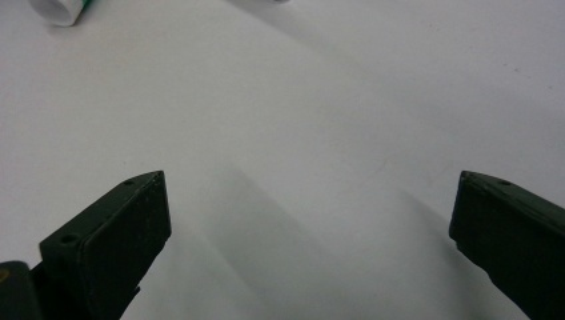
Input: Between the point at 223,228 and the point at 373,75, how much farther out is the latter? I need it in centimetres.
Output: by 2.9 cm
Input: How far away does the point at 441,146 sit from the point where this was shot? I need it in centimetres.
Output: Estimated at 12.1 cm.
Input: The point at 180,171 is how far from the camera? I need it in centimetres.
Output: Around 12.8 cm.
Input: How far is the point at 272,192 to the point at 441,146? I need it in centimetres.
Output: ~7.4 cm
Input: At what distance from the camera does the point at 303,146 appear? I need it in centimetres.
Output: 12.8 cm.
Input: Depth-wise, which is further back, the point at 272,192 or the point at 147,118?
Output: Farther: the point at 147,118
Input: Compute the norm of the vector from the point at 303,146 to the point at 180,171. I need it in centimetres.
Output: Straight line: 5.5 cm.
